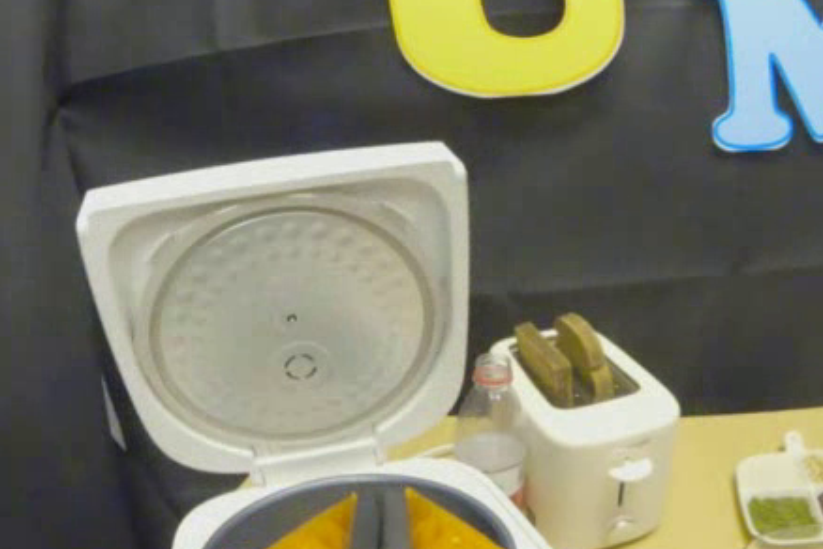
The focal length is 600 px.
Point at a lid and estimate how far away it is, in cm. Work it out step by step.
Pixel: (275, 266)
Endpoints: (109, 345), (466, 294)
Size in pixels = sqrt((466 - 109)^2 + (345 - 294)^2) = 361 px
Physical size ≈ 26.1 cm
Depth = focal length * physical size / size in pixels = 600 * 26.1 / 361 = 43.4 cm
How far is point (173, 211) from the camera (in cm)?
36.7
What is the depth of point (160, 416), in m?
0.415
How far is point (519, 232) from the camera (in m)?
0.763
